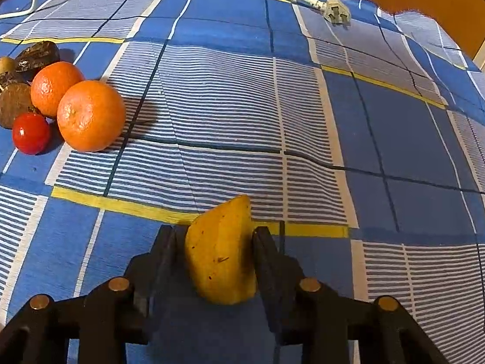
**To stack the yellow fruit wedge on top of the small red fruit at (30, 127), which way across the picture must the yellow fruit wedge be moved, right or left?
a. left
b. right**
a

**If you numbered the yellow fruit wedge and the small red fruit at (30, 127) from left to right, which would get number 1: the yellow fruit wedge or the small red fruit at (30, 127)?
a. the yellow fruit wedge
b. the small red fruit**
b

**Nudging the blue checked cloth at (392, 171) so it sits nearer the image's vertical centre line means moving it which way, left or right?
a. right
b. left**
b

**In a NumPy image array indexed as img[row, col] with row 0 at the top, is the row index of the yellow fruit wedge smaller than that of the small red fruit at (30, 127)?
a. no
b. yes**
a

